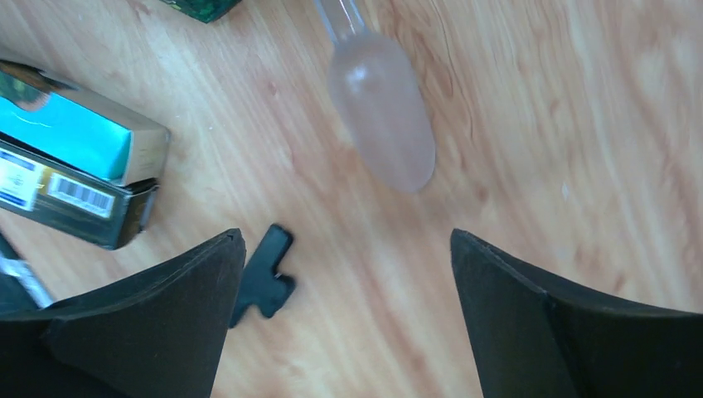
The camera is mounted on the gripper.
Would a small pan to the left move the box near 57,116 closer to the edge of the picture? -> no
Which thirds line could the box near 57,116 reach without crossing the centre of the frame: right or left? -> left
